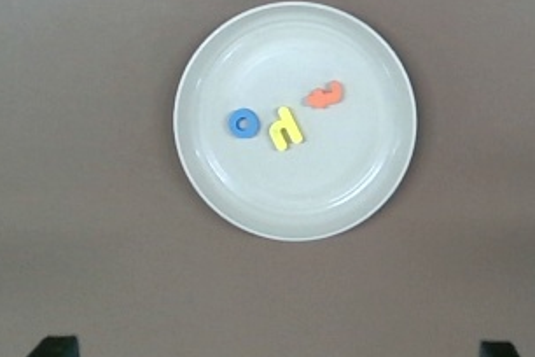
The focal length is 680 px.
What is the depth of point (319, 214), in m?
0.58
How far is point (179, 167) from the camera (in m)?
0.59
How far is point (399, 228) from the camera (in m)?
0.59
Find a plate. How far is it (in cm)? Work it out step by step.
Pixel: (296, 116)
Edges: (176, 145), (413, 98)
Apparent size = sqrt((413 - 176)**2 + (145 - 98)**2) = 242 px
Physical size ~ 19.9 cm
Distance from the camera = focal length * physical size / apparent size = 680 * 19.9 / 242 = 55.9 cm
